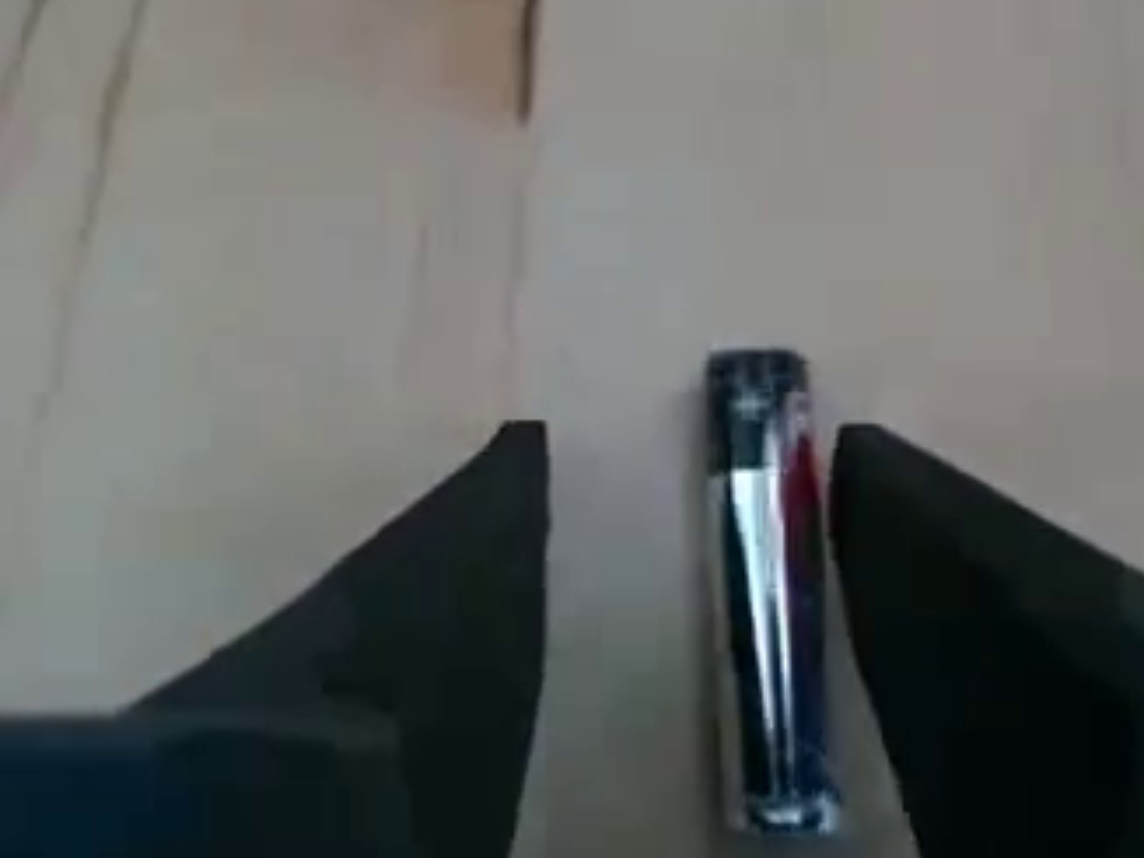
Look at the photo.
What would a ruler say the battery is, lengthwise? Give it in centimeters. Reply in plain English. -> Roughly 3.8 cm.
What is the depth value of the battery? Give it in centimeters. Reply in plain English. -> About 9.1 cm.
